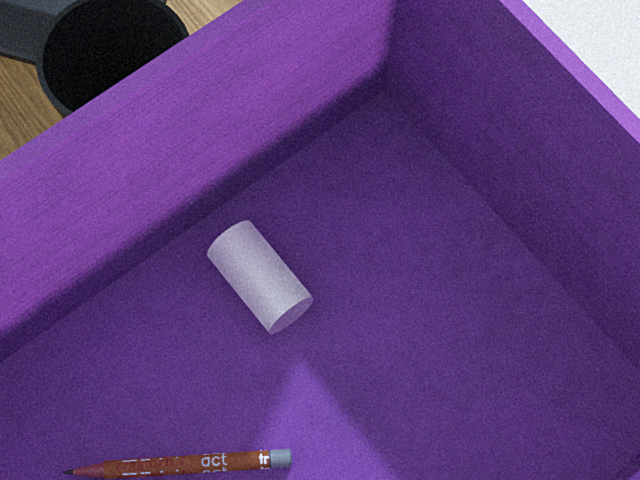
Pixel x=481, y=44 lies at roughly 0.501 m from the camera.
The image puts the cylinder @ x=259, y=276 at a depth of 0.564 m.
From the lens, the pen @ x=187, y=464 is about 0.550 m away.
Measured from the camera, pixel x=496, y=213 is 0.609 m away.
The image puts pixel x=402, y=92 at a depth of 0.615 m.
The distance from the camera to pixel x=163, y=235 is 0.587 m.
The camera sees pixel x=441, y=453 at a depth of 0.563 m.
Pixel x=60, y=344 has a depth from the camera of 0.580 m.
